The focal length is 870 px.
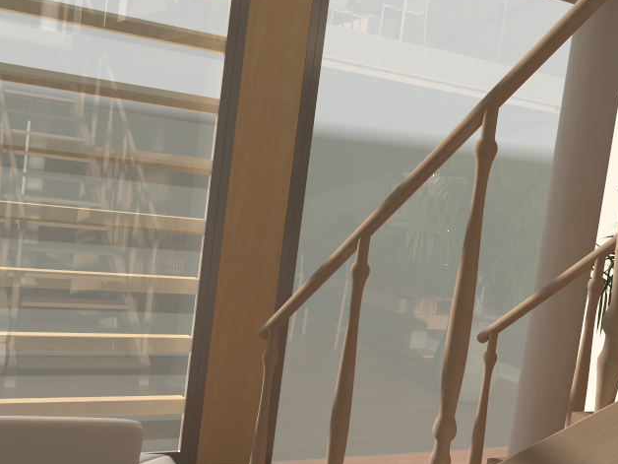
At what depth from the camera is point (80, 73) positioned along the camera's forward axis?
400cm

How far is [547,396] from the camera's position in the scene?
3.32 m

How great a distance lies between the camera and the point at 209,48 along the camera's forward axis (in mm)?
4318

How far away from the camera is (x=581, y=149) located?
129 inches

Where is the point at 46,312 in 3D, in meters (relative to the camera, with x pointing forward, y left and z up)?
(4.05, 1.23, -0.38)

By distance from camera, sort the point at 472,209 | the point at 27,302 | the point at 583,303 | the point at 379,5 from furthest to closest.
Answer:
1. the point at 379,5
2. the point at 27,302
3. the point at 583,303
4. the point at 472,209

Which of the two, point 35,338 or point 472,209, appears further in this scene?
point 35,338

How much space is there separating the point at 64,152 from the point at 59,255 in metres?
0.48

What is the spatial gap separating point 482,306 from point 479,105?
365cm

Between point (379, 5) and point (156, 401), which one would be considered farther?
point (379, 5)

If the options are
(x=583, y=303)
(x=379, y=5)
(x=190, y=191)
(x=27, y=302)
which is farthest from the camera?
(x=379, y=5)

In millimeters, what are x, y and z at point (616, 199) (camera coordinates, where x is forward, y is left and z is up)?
(5986, -2078, 217)

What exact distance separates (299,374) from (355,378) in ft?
1.27

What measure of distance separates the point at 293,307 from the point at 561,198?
1.26m

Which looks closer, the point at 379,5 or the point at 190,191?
the point at 190,191

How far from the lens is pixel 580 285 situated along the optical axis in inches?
130

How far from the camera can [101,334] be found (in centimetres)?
420

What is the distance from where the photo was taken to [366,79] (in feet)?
15.9

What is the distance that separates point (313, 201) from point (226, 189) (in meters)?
0.53

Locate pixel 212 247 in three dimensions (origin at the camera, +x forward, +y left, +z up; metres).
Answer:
(4.45, 0.50, -0.08)

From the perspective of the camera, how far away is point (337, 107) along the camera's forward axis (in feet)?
15.6

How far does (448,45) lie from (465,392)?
6.96 feet

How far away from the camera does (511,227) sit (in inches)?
217
